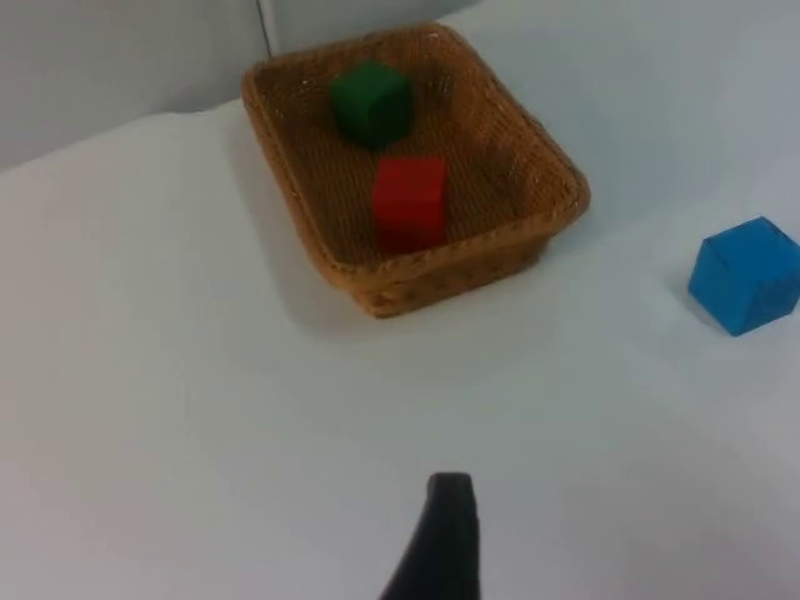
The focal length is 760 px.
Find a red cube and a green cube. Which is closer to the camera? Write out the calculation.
Red cube: pixel (409, 201), depth ≈ 52.7 cm
Green cube: pixel (370, 103), depth ≈ 61.6 cm
Comparison: 52.7 < 61.6
Closer to the camera: red cube
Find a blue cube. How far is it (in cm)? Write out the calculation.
Position in the image: (748, 274)
Edge pixels: (727, 230), (767, 323)
Apparent size = √((767 − 727)² + (323 − 230)²) = 101 px
True size ≈ 6.6 cm
Depth = focal length × true size / apparent size = 760 × 6.6 / 101 = 49.7 cm
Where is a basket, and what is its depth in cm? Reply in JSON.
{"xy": [550, 163], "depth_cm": 54.3}
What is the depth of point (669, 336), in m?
0.513
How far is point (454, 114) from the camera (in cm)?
66.4
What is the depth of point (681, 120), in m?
0.672
